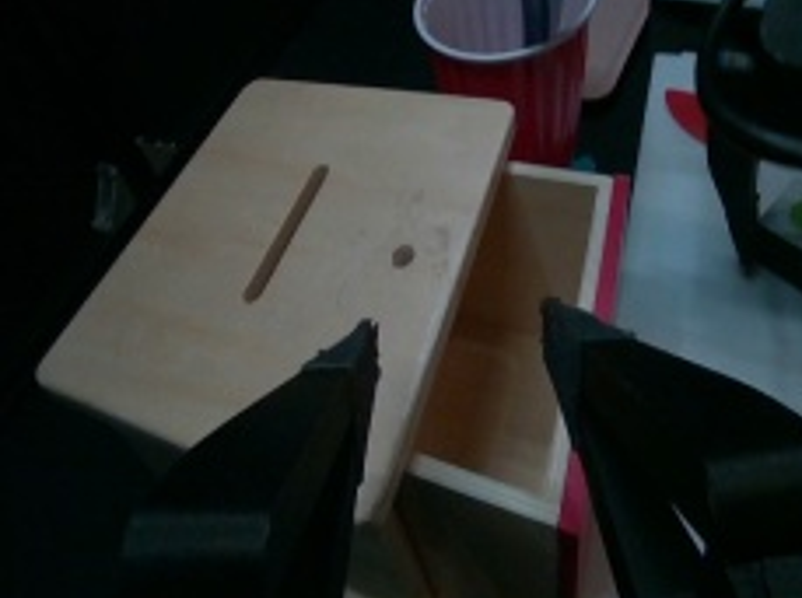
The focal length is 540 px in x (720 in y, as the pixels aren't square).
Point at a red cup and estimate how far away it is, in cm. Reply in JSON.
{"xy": [467, 12], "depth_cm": 29.9}
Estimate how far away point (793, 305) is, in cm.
25.0
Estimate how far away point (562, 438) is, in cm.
14.8
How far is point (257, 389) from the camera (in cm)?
16.5
